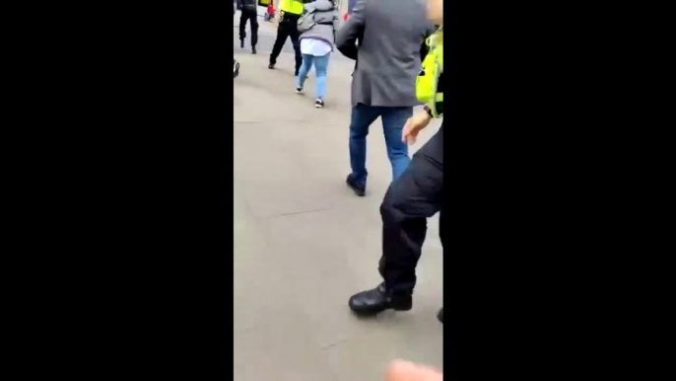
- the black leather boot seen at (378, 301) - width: 0.13 metres
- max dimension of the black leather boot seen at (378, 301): 0.31 metres
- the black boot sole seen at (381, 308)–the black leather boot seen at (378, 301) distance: 0.04 metres
